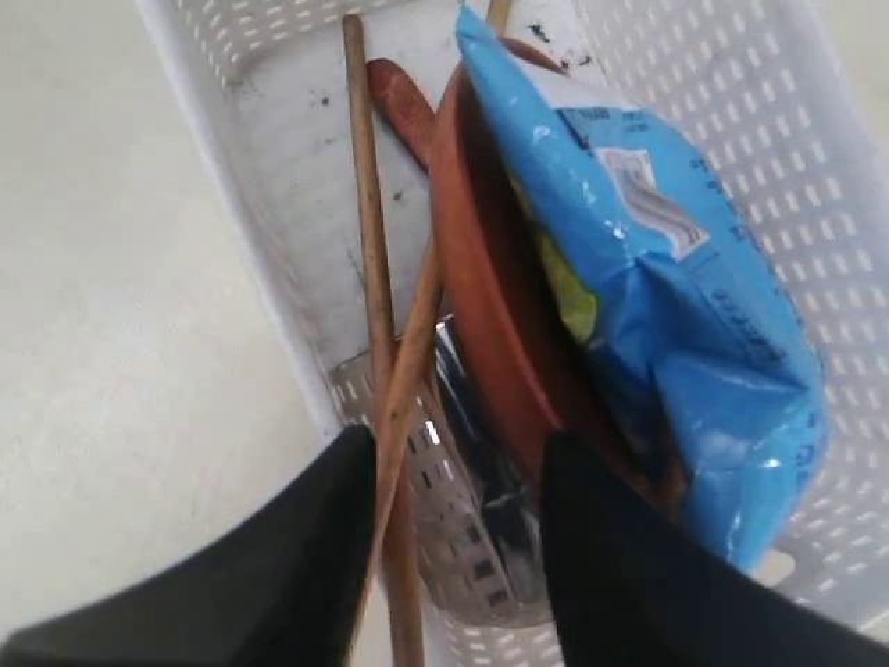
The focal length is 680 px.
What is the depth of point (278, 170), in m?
0.226
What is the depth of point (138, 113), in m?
0.221
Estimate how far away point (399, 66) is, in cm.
23.6
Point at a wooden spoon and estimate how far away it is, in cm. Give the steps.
Pixel: (402, 96)
Endpoints: (386, 125), (424, 97)
Apparent span = √((424 − 386)² + (125 − 97)²) = 47 px
Physical span ≈ 1.6 cm
Distance from the camera = focal length × physical span ÷ apparent span = 680 × 1.6 ÷ 47 = 23.1 cm
